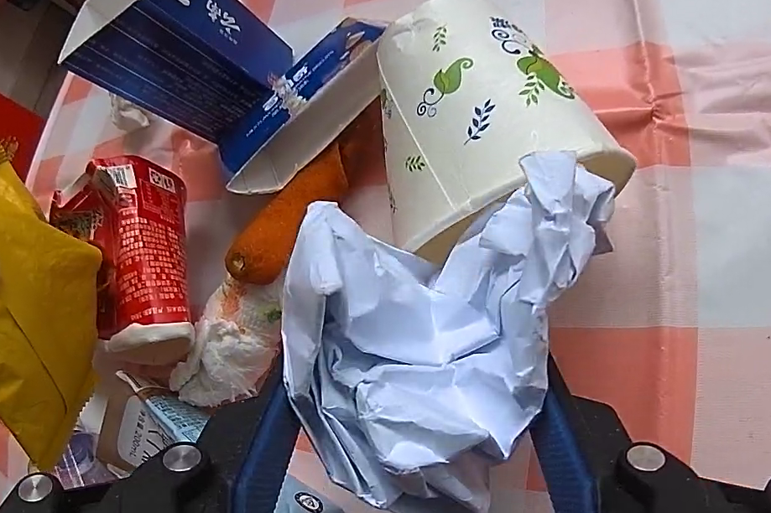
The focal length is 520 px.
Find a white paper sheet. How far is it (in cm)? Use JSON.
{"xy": [414, 364], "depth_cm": 9.7}
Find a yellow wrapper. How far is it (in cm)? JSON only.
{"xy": [23, 341], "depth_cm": 13.6}
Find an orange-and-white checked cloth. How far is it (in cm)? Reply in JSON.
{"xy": [768, 318], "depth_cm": 13.9}
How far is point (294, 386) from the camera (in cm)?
9.6
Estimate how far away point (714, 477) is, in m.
0.130
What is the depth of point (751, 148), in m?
0.157
